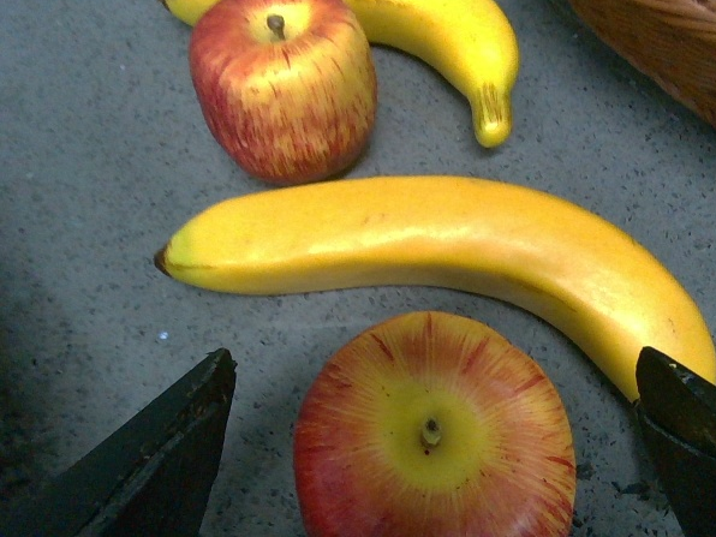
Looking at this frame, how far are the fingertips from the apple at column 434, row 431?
about 1.5 cm

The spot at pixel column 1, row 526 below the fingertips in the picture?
yes

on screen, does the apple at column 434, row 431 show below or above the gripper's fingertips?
below

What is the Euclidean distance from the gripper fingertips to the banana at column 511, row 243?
about 6.4 cm

